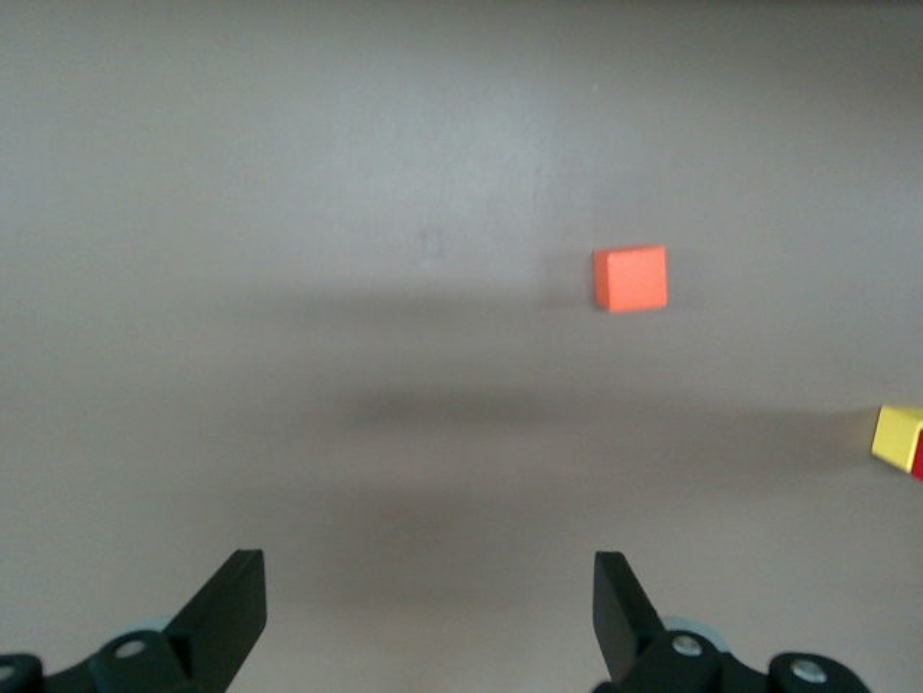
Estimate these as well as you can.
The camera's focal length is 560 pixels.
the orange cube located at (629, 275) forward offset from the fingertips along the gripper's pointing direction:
0.318 metres
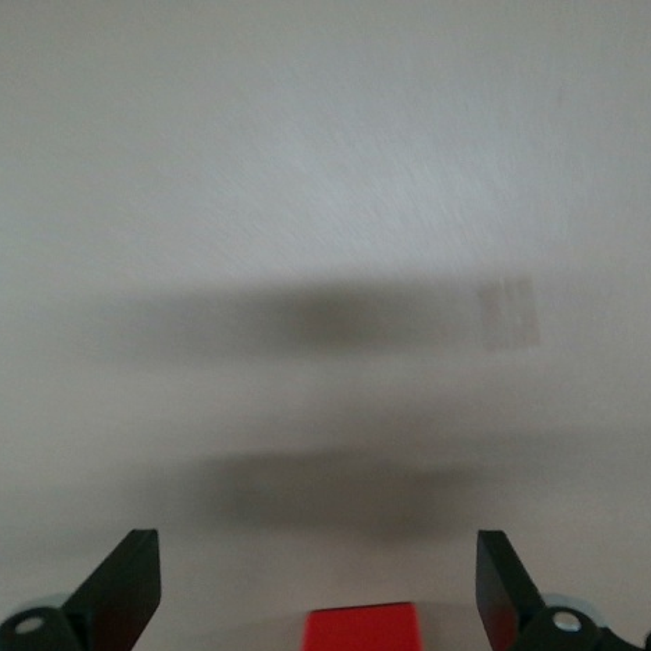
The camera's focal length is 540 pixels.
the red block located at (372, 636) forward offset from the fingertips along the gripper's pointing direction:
0.059 metres
